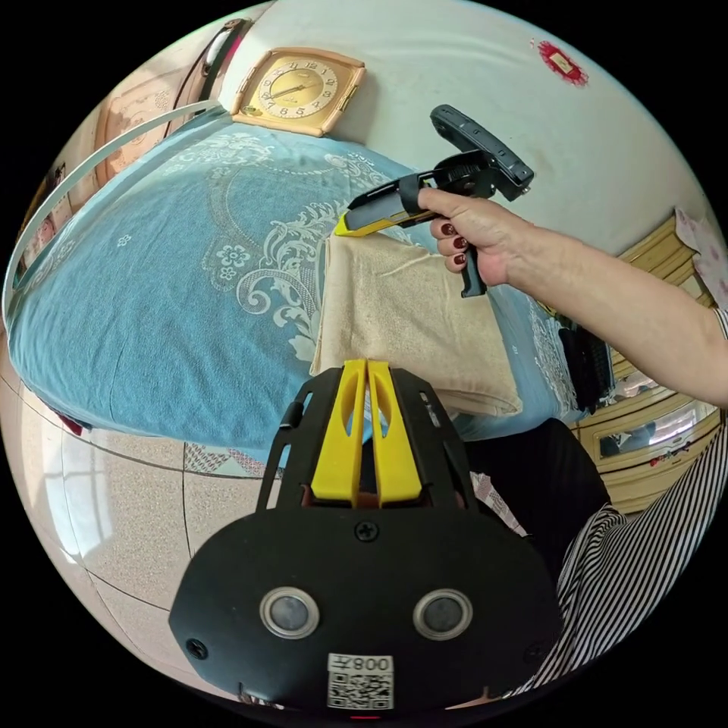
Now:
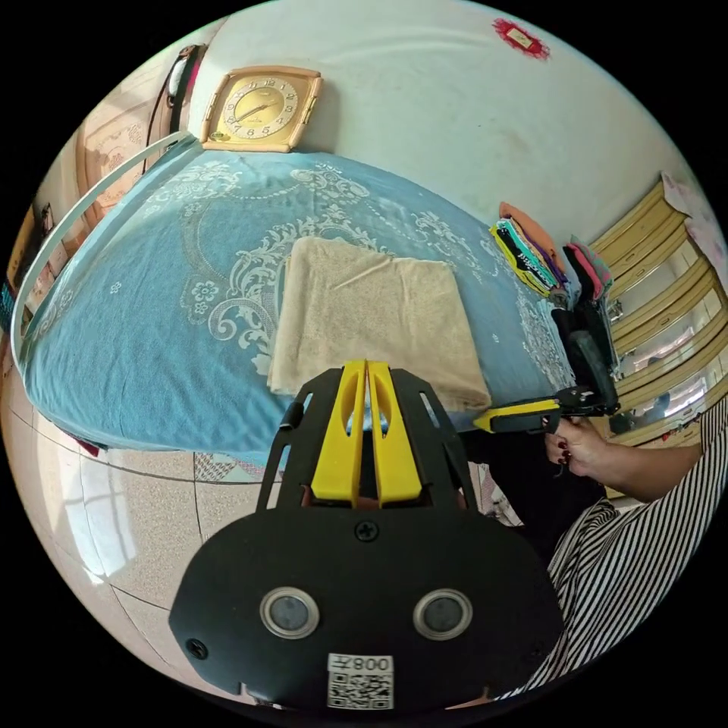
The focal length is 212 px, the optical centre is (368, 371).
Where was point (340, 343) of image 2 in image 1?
[394, 331]
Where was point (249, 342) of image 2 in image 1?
[286, 320]
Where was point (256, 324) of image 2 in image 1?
[295, 301]
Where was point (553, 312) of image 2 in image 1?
[560, 330]
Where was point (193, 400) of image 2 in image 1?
[213, 382]
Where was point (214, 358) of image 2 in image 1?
[243, 332]
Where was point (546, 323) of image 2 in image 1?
[553, 341]
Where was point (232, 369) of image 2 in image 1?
[265, 349]
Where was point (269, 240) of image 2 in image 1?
[307, 215]
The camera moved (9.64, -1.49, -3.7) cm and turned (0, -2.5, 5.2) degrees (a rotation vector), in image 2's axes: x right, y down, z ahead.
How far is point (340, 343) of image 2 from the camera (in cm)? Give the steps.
In image 1: (394, 331)
Lens distortion: small
Corrected for the turn = (394, 331) rotated by (0, 2.5, -5.2) degrees = (400, 328)
Disparity in x = 400 - 340 = 60 px
Pixels from centre = 400 - 368 = 32 px
Depth = (focal length * move right - pixels from centre * move ahead) / disparity = (212 * 9.64 - 32 * (-3.7)) / 60 = (2043.68 - (-118.4)) / 60 = 2162.08 / 60 = 36.0 cm
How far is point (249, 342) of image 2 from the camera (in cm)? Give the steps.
In image 1: (286, 320)
Lens distortion: too large to triangulate
Depth by eye ≈ 34.7 cm
